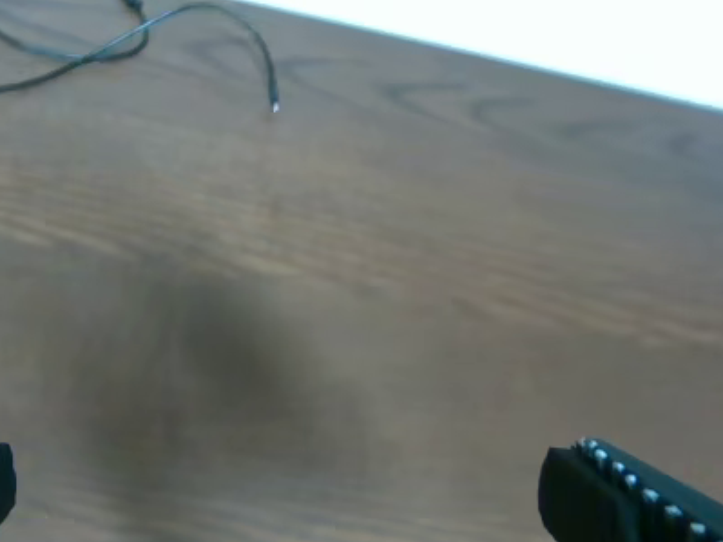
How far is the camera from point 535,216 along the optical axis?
55.9cm

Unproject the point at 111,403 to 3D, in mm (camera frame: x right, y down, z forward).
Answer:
(-153, 81, 343)

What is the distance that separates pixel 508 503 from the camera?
39.5cm

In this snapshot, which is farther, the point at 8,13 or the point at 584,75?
the point at 584,75

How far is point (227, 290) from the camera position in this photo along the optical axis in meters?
0.412

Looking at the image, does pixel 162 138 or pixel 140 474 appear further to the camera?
pixel 162 138

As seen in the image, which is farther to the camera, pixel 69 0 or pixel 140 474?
pixel 69 0

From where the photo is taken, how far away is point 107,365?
13.96 inches

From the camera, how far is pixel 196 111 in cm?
50.1

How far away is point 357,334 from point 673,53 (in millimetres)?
528

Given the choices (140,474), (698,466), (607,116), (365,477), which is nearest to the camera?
(140,474)

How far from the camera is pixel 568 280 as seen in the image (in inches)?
20.68

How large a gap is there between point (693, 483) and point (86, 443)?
416mm

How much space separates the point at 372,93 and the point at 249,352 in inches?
12.33

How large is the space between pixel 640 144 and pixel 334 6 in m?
0.362

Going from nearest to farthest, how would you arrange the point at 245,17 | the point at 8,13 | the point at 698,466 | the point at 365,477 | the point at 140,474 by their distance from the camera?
the point at 140,474
the point at 365,477
the point at 698,466
the point at 8,13
the point at 245,17

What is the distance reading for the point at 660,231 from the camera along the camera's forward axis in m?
0.603

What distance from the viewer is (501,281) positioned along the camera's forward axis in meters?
0.501

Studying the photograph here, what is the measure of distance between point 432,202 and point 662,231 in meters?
0.238

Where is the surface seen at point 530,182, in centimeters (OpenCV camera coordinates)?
(15.7, -8.4, 58.4)

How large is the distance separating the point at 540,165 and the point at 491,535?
0.361 meters

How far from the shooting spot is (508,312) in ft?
1.589

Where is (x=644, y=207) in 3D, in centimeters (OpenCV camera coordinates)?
(27.3, -6.2, 61.5)
